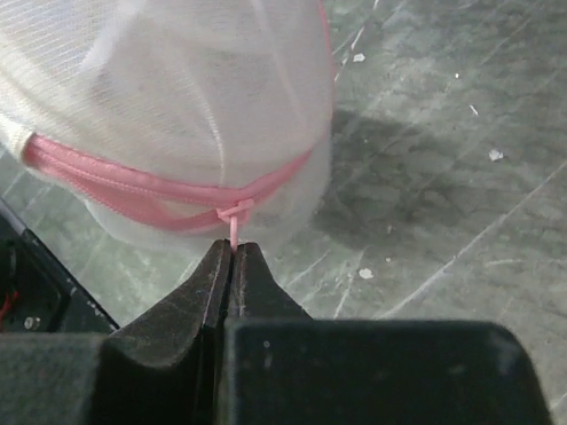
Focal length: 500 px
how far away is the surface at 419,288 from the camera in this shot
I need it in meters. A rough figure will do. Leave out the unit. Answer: 0.27
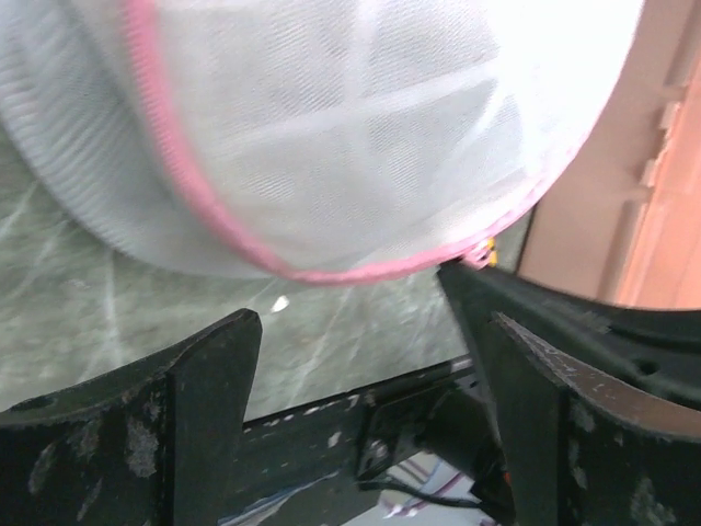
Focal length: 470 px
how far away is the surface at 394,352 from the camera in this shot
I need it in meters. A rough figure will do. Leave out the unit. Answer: 0.37
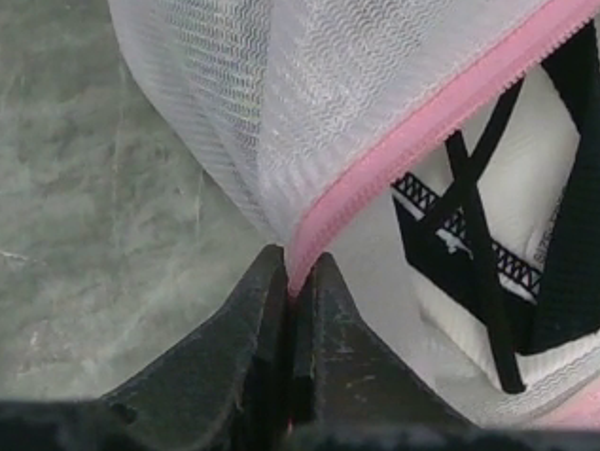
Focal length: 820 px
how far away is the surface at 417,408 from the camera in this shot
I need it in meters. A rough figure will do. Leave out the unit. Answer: 0.08
